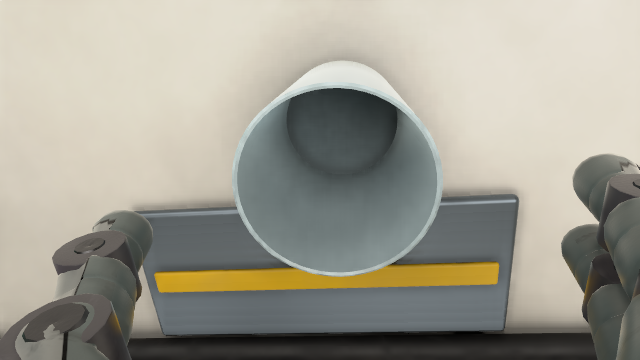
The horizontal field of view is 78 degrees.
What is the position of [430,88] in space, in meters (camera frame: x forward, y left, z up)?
(0.214, -0.060, 0.050)

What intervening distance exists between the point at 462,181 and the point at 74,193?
24.3 cm

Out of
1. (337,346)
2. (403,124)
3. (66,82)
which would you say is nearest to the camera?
(403,124)

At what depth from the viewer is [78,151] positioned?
24.4cm

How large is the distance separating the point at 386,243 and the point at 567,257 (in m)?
0.058

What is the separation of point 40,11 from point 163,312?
0.652 ft

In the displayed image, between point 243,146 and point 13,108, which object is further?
point 13,108

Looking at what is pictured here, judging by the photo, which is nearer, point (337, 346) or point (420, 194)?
point (420, 194)

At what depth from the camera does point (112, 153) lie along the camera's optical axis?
24.3 cm

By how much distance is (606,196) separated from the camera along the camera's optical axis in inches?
3.76

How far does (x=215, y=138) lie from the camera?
23.4 cm

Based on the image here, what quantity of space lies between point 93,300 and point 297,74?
16.1 cm

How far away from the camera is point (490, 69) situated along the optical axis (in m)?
0.209

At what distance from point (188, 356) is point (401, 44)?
0.805ft

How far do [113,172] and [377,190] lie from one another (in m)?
0.167

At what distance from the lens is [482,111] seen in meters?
0.217

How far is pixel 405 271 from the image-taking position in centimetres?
24.5

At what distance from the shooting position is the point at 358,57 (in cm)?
21.1

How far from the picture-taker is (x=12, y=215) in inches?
10.43

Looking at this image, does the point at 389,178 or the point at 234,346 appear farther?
the point at 234,346

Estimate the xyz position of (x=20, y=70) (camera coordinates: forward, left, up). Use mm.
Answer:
(227, 172, 63)

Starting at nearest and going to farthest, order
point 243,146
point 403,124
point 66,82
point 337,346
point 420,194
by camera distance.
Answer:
point 243,146 → point 420,194 → point 403,124 → point 66,82 → point 337,346

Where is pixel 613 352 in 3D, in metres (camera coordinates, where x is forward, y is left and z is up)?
(0.082, -0.061, -0.036)
